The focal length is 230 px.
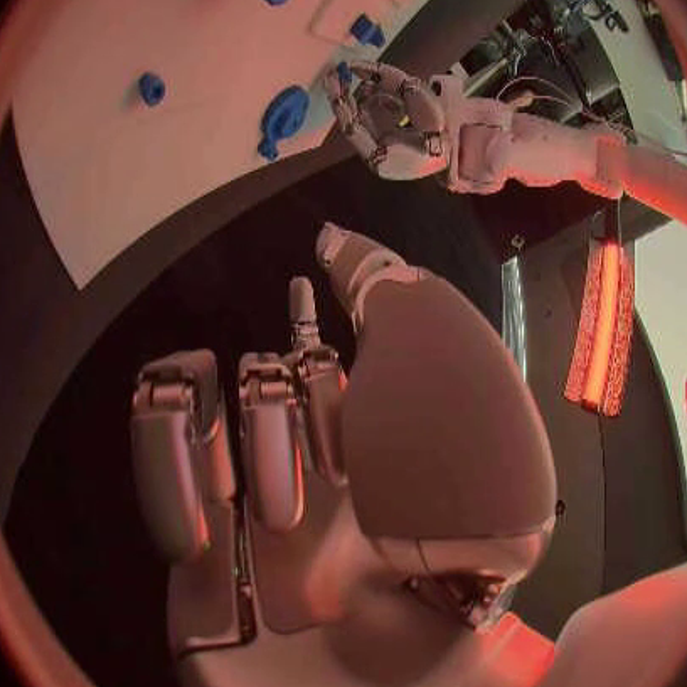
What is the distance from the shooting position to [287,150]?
28.4 centimetres

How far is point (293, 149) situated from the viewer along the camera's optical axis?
29.5 centimetres

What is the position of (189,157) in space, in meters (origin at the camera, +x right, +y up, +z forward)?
(-0.142, 0.131, 0.149)

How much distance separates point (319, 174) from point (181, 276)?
1.178ft

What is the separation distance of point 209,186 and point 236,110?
0.08 m

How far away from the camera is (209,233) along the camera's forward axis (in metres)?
0.30

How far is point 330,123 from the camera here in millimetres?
304

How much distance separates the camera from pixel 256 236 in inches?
14.26

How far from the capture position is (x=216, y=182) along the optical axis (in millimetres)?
211

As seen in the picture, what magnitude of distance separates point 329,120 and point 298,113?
12.5 centimetres

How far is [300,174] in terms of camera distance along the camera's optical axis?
42.7 centimetres

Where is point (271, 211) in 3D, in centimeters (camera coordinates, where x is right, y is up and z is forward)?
(-13.7, 19.7, 38.4)

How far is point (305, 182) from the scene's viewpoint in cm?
44.3

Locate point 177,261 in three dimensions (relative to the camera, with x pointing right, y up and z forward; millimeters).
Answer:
(-240, 90, 267)

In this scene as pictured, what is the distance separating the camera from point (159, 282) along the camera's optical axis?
25.5cm

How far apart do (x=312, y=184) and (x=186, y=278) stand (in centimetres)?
31.8
